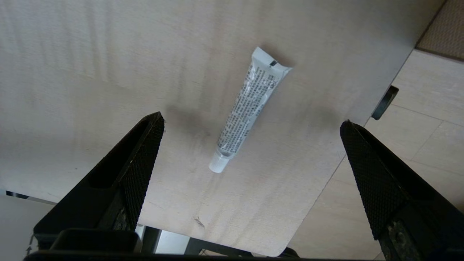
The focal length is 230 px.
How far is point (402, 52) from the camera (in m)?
0.105
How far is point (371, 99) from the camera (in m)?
0.116
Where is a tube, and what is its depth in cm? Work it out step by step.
Position in the image: (250, 108)
Edge pixels: (216, 146), (273, 58)
Size in pixels = sqrt((273 - 216)^2 + (146 - 58)^2) = 105 px
Physical size ≈ 5.7 cm
Distance from the camera = focal length * physical size / size in pixels = 230 * 5.7 / 105 = 12.5 cm
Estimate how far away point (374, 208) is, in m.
0.092
